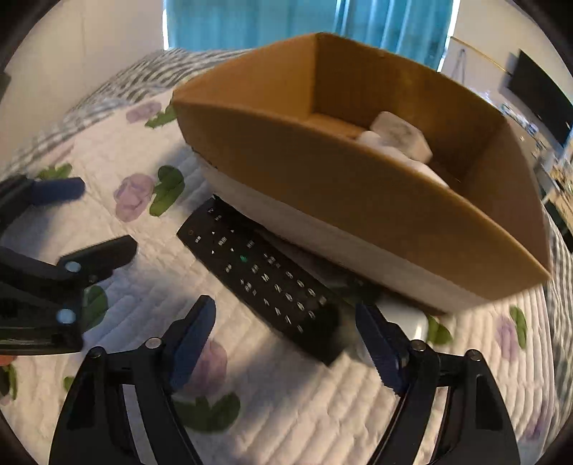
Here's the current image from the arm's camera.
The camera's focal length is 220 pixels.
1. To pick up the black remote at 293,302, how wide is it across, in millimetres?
42 millimetres
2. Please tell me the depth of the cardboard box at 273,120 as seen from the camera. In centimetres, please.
7.2 centimetres
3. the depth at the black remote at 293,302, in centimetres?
13.6 centimetres
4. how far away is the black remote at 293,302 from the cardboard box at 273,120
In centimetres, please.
10.5 centimetres
